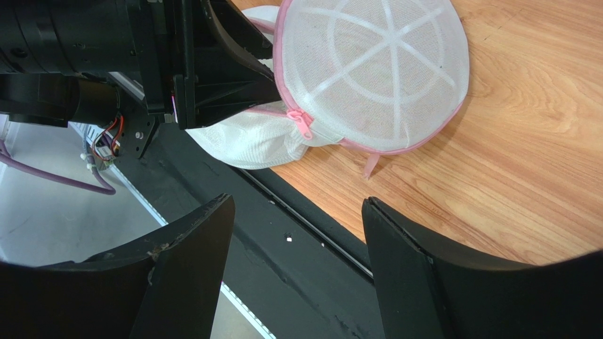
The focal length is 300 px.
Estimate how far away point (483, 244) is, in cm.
24.2
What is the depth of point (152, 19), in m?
0.148
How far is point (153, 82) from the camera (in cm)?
17.0
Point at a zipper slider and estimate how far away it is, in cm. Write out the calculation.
Pixel: (294, 114)
Edges: (292, 109), (313, 136)
Apparent size = sqrt((313 - 292)^2 + (136 - 109)^2) = 34 px
Actual size: about 2.6 cm
Distance = focal length * actual size / apparent size = 300 * 2.6 / 34 = 22.9 cm
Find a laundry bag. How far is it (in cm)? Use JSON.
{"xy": [369, 62], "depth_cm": 21.6}
